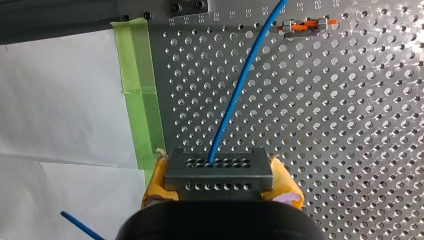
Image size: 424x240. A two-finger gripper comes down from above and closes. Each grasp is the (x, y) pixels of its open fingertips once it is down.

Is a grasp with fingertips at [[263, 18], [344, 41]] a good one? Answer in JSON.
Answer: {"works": true}

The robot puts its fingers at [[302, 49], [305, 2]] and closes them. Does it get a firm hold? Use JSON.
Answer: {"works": true}

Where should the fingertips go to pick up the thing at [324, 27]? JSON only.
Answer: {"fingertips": [[304, 6], [304, 45]]}

